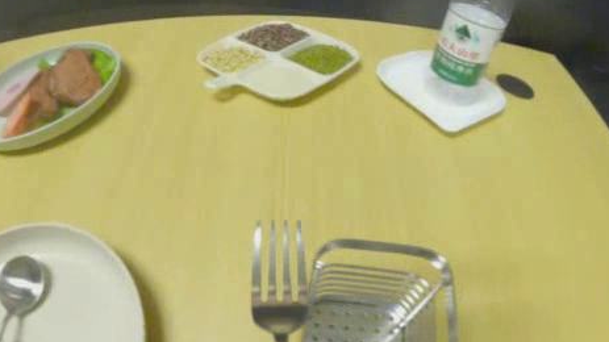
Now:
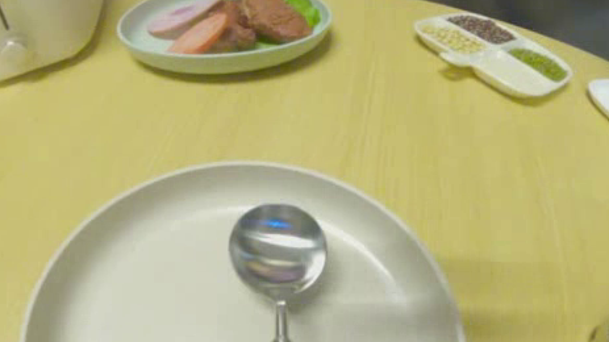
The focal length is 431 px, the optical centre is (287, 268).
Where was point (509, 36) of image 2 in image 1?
[301, 35]
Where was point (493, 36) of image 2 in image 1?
[280, 41]
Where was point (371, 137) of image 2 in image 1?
[134, 177]
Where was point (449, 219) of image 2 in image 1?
[184, 236]
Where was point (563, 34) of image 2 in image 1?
[382, 13]
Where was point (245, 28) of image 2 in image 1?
[50, 99]
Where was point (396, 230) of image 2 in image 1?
[120, 259]
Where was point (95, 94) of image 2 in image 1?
out of view
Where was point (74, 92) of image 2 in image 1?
out of view
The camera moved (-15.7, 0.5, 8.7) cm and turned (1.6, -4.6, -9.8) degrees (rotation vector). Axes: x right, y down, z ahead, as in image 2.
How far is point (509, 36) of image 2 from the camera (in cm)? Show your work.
Match in image 1: (301, 35)
Lens distortion: too large to triangulate
Depth ≈ 40.1 cm
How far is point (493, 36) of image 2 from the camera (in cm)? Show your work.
Match in image 1: (280, 41)
Lens distortion: too large to triangulate
Depth ≈ 39.5 cm
